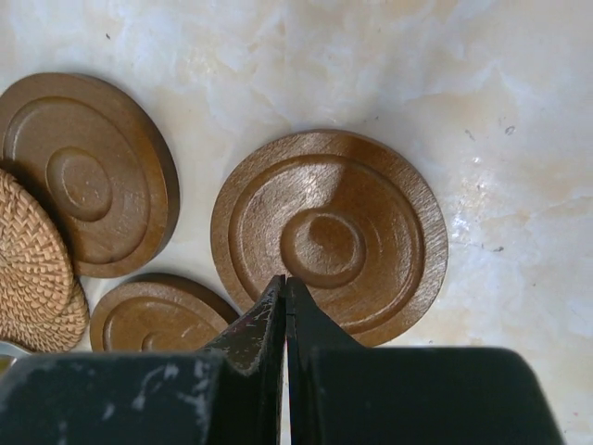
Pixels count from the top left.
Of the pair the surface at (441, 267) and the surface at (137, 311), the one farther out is the surface at (137, 311).
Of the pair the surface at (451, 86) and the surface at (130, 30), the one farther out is the surface at (130, 30).
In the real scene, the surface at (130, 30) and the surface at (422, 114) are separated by 13.5 centimetres, point to point.
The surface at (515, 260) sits 15.9 centimetres from the camera.
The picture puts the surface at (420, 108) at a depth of 14.6 centimetres.
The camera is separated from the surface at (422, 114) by 14.7 centimetres.
